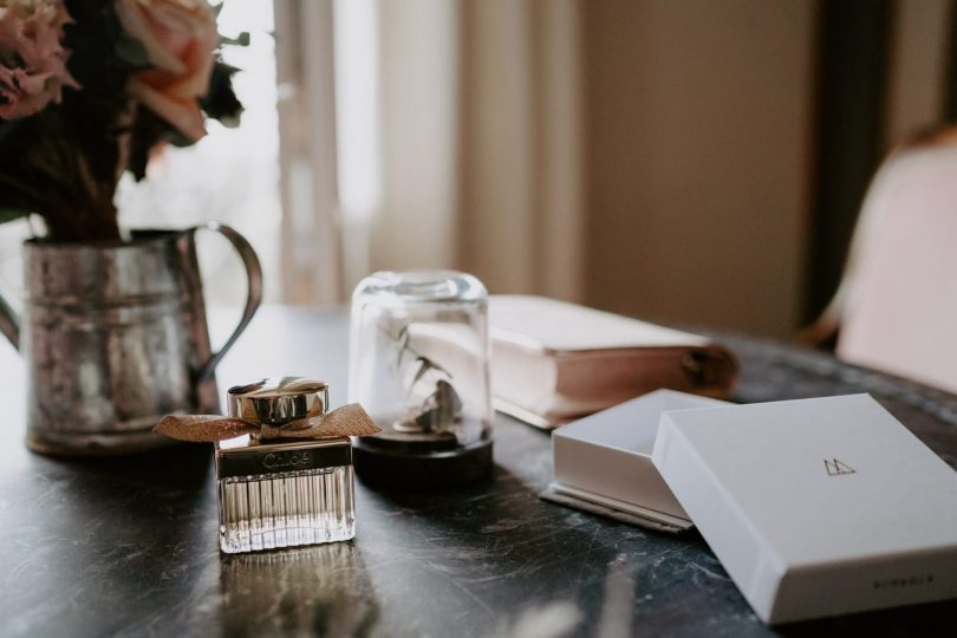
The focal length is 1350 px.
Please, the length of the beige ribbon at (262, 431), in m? Estimated 0.116 meters.
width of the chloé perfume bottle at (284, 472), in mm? Just about 68 millimeters.
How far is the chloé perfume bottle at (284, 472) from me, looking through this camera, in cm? That's 69.5 centimeters.
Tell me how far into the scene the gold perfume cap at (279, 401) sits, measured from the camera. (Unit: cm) Around 68.9 centimeters.
